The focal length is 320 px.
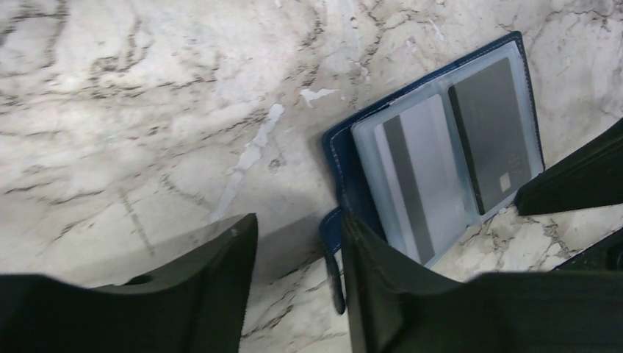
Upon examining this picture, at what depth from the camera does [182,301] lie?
64 millimetres

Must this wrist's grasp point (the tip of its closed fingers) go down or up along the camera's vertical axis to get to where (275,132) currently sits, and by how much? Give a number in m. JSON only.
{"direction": "up", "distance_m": 0.042}

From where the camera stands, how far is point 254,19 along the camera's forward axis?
14.2 centimetres

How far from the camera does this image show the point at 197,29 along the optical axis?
13.4 cm

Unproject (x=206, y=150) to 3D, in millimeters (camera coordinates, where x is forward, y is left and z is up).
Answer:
(141, 48, 13)

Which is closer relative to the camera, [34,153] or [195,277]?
[195,277]

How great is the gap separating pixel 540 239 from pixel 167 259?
0.27 m

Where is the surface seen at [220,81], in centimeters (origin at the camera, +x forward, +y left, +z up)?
(14.0, 4.2, 4.3)

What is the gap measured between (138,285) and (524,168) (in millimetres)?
235

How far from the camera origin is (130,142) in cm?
12.9

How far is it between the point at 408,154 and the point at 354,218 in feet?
0.17

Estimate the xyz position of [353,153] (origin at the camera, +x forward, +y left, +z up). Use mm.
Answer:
(166, -20, 14)

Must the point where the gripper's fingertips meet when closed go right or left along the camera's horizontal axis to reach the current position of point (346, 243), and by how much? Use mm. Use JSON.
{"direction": "right", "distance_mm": 20}

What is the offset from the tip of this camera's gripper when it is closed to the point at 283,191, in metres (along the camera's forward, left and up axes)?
(0.010, 0.008, 0.013)

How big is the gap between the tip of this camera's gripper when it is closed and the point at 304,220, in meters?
0.02

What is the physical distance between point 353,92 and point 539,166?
15.4 centimetres

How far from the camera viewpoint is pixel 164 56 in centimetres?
13.0

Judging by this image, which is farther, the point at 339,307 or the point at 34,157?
the point at 339,307

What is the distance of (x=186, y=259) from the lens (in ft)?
0.29

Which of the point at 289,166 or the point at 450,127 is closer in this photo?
the point at 289,166

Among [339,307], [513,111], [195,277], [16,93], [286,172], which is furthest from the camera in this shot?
[513,111]

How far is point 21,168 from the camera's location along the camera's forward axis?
116mm

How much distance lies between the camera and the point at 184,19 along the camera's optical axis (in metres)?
0.13

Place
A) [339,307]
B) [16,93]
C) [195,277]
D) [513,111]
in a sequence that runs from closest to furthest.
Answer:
[195,277] → [16,93] → [339,307] → [513,111]

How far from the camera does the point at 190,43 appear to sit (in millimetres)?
133

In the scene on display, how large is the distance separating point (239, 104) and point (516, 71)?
6.96 inches

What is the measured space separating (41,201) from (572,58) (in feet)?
1.10
